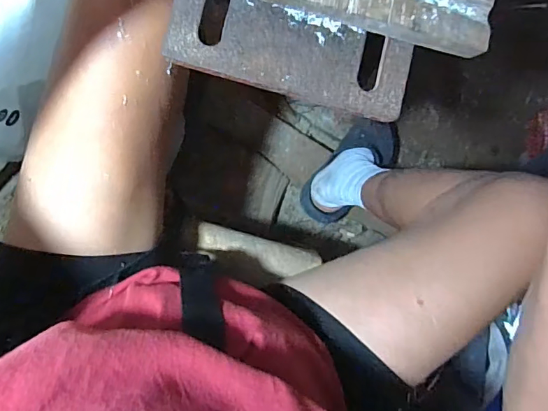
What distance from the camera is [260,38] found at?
0.288 metres

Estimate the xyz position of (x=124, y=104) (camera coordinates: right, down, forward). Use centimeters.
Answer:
(-11.3, -7.6, 34.3)

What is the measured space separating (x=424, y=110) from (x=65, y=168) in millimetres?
909

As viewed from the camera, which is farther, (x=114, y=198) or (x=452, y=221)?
(x=452, y=221)

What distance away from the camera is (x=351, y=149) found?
0.888 meters

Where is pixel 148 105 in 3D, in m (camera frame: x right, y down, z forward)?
(-0.099, -0.079, 0.360)

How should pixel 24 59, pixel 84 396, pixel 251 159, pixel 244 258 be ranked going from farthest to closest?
pixel 251 159 → pixel 244 258 → pixel 24 59 → pixel 84 396

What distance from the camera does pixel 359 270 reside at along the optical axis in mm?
528

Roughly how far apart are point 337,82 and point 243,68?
2.43 inches

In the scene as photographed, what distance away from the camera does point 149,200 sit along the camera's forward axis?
1.364 feet

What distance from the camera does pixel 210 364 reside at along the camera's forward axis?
1.001 ft

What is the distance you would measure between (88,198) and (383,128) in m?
0.701

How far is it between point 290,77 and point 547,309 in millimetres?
209

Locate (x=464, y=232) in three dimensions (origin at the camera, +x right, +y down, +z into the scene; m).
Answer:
(0.180, 0.023, 0.473)

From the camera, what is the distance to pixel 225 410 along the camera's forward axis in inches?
11.23

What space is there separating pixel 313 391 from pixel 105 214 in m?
0.220

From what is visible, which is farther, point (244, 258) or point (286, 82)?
point (244, 258)

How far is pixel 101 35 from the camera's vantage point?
1.053ft

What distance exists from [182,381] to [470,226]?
1.034 ft

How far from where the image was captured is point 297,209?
96.4 centimetres

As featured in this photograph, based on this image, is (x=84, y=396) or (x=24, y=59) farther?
(x=24, y=59)

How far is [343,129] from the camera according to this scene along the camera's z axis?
39.88 inches

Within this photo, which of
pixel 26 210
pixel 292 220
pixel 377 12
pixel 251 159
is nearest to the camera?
pixel 377 12
